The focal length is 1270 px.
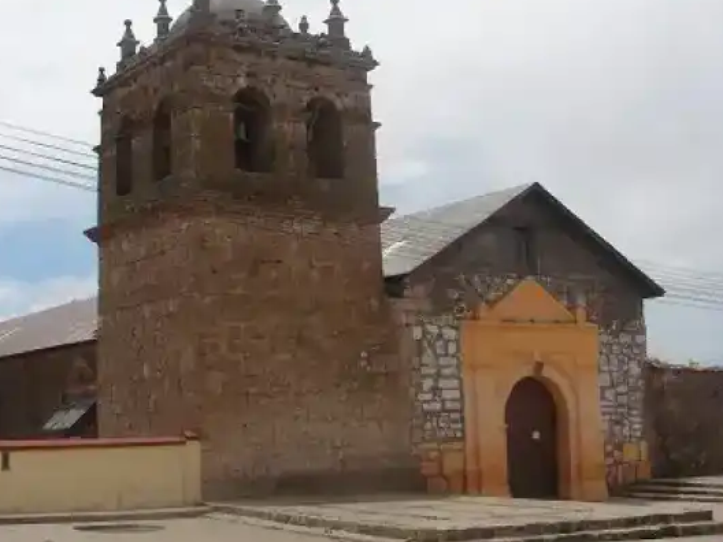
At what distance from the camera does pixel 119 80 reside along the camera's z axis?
2567 cm

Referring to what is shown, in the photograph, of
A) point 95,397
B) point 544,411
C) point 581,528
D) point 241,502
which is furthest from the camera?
point 95,397

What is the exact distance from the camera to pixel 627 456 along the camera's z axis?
2737 centimetres

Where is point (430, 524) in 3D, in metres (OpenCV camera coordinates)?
(0.92, 3.39, 17.16)

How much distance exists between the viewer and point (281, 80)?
24105 millimetres

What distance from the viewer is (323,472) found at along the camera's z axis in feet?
76.8

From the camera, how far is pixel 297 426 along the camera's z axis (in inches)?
912

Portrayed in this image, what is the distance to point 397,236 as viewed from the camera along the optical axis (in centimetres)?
2711

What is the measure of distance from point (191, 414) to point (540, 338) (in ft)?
24.8

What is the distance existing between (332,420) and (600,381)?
6.56m

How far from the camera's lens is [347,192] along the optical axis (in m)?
24.6

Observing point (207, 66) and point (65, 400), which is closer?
point (207, 66)

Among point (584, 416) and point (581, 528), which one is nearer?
point (581, 528)

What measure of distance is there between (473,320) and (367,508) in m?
5.74

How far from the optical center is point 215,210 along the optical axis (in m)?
22.8

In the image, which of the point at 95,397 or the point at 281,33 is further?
the point at 95,397

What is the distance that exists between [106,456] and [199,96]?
21.9ft

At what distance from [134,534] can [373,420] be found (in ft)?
21.8

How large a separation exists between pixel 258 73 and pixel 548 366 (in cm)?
838

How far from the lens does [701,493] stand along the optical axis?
26.0 metres

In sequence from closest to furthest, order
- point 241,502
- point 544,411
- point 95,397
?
point 241,502 < point 544,411 < point 95,397

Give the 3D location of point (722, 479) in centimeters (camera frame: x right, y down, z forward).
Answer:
(781, 451, 2791)

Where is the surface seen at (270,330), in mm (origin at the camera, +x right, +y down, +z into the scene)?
(-1653, 1080, 23097)
